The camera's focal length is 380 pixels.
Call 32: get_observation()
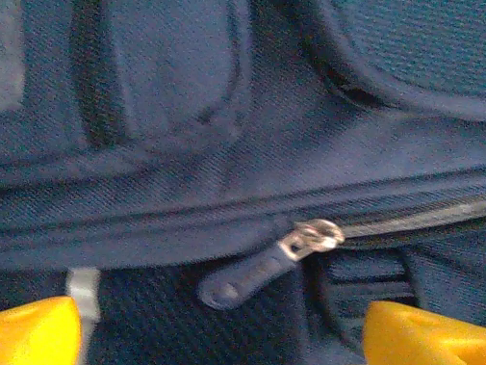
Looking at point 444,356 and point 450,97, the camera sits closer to point 444,356.
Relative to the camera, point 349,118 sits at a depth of 0.11 m.
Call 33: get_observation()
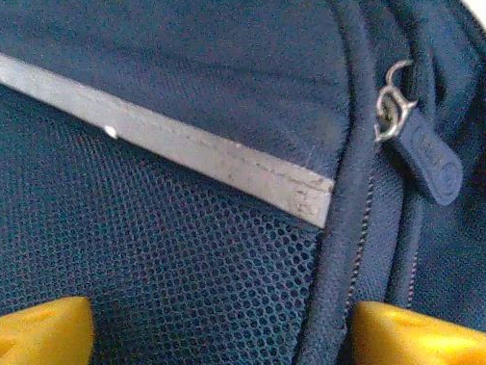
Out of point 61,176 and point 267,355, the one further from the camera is point 61,176.
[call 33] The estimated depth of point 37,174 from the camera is 0.12 m.
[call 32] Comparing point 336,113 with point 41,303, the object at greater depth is point 336,113.
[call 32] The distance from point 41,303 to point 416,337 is 0.08 m.
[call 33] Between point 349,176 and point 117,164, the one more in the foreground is point 349,176.
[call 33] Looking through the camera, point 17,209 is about 0.12 m away.
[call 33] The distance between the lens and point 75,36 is 0.12 m.
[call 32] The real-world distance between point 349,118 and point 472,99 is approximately 0.03 m.
